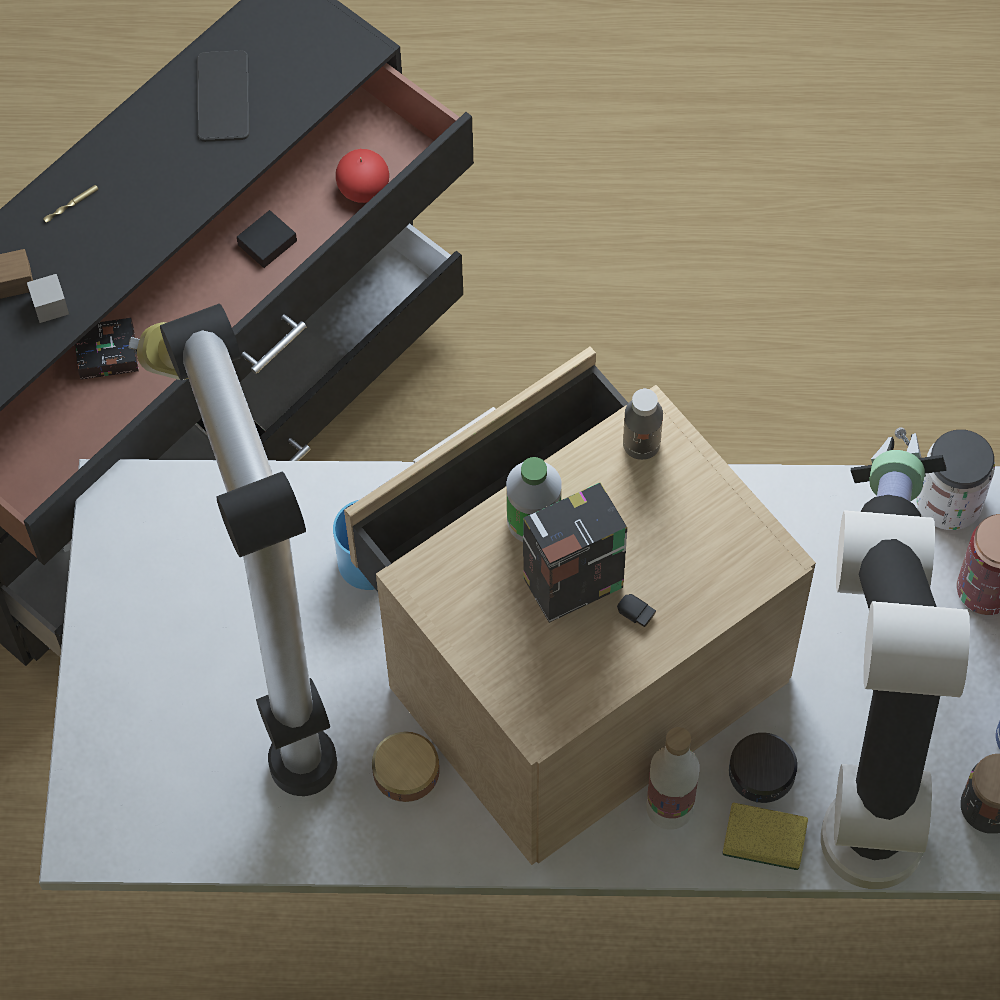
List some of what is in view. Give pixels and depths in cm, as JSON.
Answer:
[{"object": "bottle", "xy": [673, 781], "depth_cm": 331.0}, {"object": "jar", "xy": [960, 480], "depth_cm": 351.6}]

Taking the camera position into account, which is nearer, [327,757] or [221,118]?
[327,757]

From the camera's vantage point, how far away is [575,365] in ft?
11.079

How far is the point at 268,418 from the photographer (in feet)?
14.017

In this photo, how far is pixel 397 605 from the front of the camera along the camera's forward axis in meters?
3.230

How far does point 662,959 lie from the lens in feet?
13.200

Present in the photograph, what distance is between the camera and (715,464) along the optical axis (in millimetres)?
3292

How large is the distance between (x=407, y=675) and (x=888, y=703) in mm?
626

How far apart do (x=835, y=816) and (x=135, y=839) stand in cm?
87.7

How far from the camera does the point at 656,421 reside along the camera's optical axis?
10.591 feet

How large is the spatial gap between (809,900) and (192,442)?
1.178 metres

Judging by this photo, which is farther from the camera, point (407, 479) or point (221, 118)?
point (221, 118)

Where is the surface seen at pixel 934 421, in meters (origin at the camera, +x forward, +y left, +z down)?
(4.425, -0.704, -0.127)

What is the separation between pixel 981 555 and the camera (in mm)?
3449

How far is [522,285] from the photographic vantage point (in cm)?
455.0

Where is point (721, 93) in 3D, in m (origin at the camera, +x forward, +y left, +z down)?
(4.721, -0.383, -0.702)

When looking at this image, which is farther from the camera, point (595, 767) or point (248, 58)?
point (248, 58)

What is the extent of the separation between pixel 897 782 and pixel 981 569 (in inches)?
14.70
